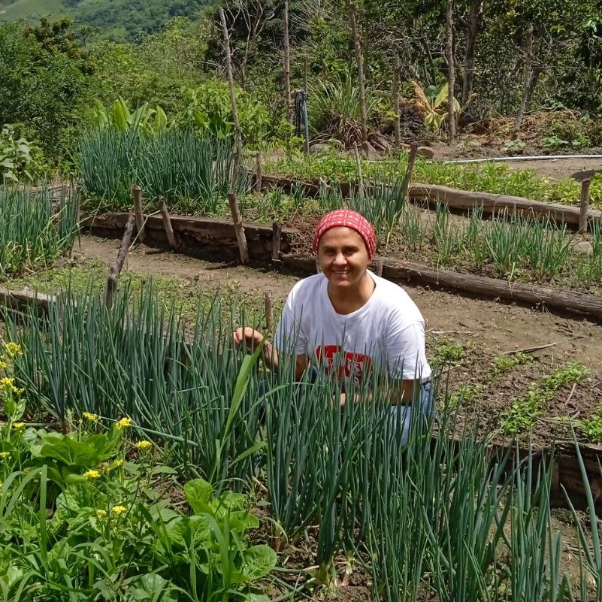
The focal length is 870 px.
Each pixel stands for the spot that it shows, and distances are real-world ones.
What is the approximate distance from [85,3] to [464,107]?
219 ft

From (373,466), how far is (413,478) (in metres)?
0.12

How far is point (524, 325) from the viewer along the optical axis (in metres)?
4.80

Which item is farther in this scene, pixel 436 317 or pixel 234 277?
pixel 234 277

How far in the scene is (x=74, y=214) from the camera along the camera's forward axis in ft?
20.2

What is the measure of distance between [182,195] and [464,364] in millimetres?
3464

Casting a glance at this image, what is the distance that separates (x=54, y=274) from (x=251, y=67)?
1272 cm

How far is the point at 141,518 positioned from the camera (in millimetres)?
2094

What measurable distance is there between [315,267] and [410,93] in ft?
25.3

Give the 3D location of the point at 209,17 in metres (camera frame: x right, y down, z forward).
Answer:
(-1.79, -5.54, 16.66)

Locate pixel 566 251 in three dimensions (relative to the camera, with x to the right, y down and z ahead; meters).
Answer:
(1.56, -0.30, 5.23)

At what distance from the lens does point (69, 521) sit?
2.17 metres

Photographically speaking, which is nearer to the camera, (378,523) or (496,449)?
(378,523)

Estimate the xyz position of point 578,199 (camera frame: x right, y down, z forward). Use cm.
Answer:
(224, -83, 718)

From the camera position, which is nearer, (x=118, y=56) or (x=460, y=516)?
(x=460, y=516)

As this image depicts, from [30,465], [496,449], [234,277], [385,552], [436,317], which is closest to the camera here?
[385,552]

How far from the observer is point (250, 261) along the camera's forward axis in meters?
6.26

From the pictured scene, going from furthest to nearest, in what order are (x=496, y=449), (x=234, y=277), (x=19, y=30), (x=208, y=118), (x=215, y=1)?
(x=215, y=1) → (x=19, y=30) → (x=208, y=118) → (x=234, y=277) → (x=496, y=449)

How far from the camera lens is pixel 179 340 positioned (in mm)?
2873

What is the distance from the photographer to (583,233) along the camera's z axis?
6.14 metres

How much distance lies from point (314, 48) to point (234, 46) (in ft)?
12.5

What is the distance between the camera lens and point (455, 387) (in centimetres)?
390

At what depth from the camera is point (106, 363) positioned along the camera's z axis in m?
2.95
